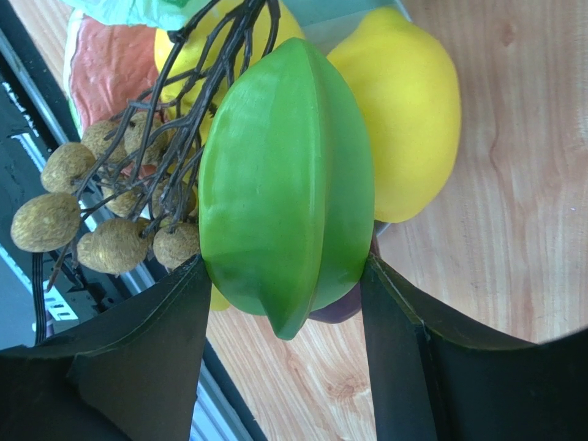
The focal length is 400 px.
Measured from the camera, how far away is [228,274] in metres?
0.131

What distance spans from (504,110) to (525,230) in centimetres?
7.5

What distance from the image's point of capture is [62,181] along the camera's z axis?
0.549ft

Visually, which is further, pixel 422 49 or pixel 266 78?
pixel 422 49

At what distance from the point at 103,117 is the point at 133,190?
0.209 feet

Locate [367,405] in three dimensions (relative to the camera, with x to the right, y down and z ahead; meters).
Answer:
(0.066, 0.165, 0.355)

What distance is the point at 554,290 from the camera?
251 millimetres

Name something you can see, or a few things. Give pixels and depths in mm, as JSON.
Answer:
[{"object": "green ridged fruit", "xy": [287, 184], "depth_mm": 108}, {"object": "lemon", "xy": [402, 110], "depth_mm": 149}]

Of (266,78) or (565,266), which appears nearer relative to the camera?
(266,78)

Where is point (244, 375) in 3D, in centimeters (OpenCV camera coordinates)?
(-4.8, 14.8, 37.6)

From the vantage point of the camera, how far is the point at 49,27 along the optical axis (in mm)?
235

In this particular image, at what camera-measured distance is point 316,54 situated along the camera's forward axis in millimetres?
109

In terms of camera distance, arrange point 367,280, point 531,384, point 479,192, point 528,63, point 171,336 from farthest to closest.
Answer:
point 479,192 > point 528,63 > point 367,280 > point 171,336 > point 531,384

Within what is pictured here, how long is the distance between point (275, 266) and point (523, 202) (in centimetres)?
17.5

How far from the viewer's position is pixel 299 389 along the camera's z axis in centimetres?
36.7

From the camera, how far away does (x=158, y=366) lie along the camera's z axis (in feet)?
0.295

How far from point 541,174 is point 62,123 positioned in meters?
0.312

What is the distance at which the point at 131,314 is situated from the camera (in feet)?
0.296
